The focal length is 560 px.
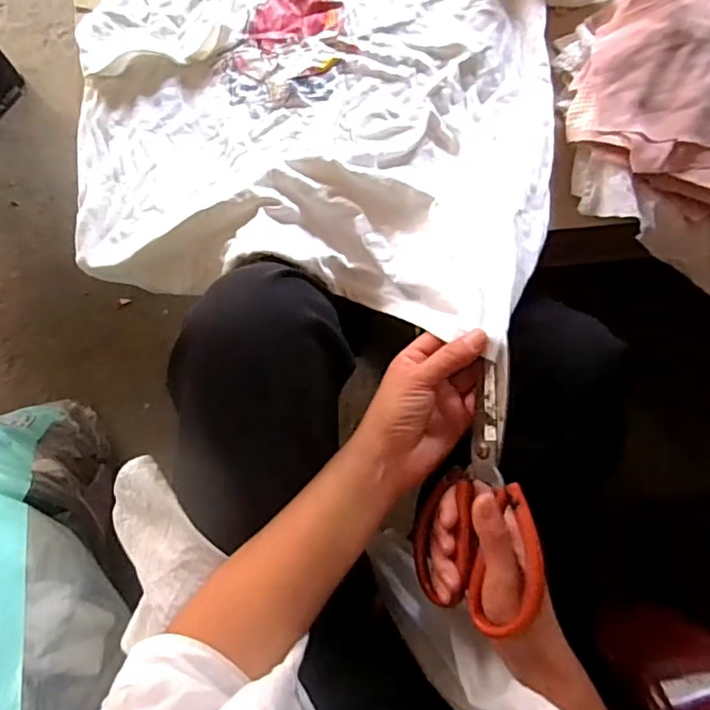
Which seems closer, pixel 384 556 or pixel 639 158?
pixel 639 158

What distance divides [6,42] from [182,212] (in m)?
0.770

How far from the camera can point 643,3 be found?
20.28 inches

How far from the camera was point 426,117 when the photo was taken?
0.534 m

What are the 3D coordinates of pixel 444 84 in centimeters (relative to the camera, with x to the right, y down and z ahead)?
(8.2, -25.9, 54.2)

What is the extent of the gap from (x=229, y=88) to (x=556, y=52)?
1.048ft

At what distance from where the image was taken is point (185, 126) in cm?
52.3

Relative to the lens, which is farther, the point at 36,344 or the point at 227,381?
the point at 36,344

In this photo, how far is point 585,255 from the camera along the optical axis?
0.761 meters

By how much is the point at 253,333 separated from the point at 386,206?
0.596ft

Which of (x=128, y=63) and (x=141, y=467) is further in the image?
(x=128, y=63)

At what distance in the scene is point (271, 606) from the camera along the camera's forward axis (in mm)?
371

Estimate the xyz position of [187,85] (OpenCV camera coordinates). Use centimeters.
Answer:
(-16.6, -26.3, 52.7)

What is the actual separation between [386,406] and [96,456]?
63.0 centimetres

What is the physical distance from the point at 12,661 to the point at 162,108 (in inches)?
19.64

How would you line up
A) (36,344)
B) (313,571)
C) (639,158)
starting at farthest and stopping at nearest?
1. (36,344)
2. (639,158)
3. (313,571)

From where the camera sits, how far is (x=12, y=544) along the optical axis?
52.0cm

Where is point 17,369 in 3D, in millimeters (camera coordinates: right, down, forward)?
(-587, 24, 908)

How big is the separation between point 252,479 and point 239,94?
1.200ft

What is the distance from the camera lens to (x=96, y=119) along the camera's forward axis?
0.510 metres

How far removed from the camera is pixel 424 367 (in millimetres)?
413

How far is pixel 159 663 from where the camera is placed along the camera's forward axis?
343 mm

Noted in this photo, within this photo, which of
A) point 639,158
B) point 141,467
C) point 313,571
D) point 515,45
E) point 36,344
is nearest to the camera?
point 313,571
